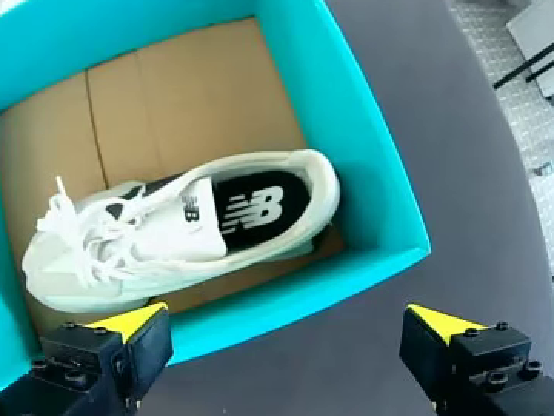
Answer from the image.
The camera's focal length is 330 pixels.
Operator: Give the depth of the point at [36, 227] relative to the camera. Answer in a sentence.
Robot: Looking through the camera, the point at [36, 227] is about 27.8 cm away.
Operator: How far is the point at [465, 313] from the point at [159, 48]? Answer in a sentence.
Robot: Going straight from the point at [465, 313] to the point at [159, 48] covers 47.6 cm.
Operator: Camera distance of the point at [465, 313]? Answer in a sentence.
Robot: Relative to the camera, the point at [465, 313] sits at a depth of 33.4 cm.
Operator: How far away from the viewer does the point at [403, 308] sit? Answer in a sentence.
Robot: In this image, the depth of the point at [403, 308] is roughly 32.3 cm.
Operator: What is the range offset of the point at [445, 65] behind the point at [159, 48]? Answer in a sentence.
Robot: The depth of the point at [445, 65] exceeds that of the point at [159, 48] by 6.3 cm.
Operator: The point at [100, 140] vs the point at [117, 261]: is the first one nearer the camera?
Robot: No.
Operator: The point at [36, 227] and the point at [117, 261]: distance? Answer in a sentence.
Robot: A string stretched from the point at [36, 227] to the point at [117, 261] would measure 16.5 cm.
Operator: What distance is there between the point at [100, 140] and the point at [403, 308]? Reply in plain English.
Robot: Straight-line distance, the point at [100, 140] to the point at [403, 308]: 36.9 cm.
